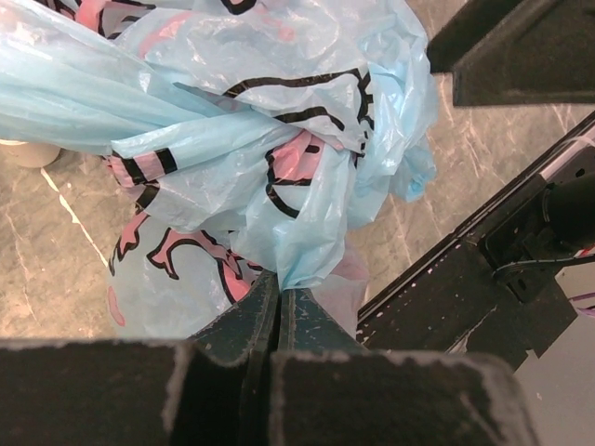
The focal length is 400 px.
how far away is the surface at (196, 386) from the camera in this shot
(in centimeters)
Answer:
Roughly 3.8 centimeters
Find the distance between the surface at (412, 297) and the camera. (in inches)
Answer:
Roughly 12.9 inches
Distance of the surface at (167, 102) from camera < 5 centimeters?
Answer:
Nope
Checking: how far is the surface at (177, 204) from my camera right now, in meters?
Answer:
Roughly 0.107 meters
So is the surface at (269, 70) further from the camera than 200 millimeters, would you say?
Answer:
Nope
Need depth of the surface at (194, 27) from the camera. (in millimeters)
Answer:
Roughly 100 millimeters
